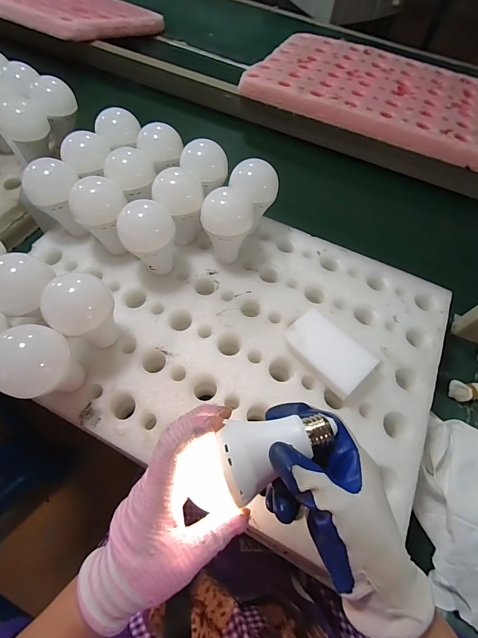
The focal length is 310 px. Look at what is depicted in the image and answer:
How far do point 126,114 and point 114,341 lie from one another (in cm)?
34.0

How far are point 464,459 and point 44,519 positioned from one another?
118.1 centimetres

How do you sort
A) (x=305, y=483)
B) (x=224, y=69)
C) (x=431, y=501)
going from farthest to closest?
(x=224, y=69) → (x=431, y=501) → (x=305, y=483)

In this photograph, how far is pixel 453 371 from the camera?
45.7cm

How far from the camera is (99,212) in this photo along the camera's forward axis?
1.265 feet

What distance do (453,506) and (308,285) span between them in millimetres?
302

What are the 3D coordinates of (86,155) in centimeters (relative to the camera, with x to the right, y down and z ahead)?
(-20.3, -21.7, 41.7)

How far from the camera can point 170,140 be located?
44.4 cm

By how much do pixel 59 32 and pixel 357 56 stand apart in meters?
0.696

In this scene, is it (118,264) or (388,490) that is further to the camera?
(118,264)

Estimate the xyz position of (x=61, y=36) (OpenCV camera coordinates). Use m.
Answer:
(-0.403, -0.642, 0.710)

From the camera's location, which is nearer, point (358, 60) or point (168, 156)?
point (168, 156)

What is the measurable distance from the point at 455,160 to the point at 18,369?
743 millimetres

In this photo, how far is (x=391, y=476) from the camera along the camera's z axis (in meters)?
0.323

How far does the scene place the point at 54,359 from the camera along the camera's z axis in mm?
285

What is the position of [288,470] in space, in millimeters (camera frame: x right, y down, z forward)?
(33, 103, 212)

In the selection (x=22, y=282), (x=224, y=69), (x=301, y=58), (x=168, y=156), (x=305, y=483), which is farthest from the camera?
(x=224, y=69)

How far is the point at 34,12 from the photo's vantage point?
2.282 ft

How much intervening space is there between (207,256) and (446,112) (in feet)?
1.966

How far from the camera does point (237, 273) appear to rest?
1.416 feet

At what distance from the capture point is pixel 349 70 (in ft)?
2.336

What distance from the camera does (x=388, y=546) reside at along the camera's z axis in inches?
7.98
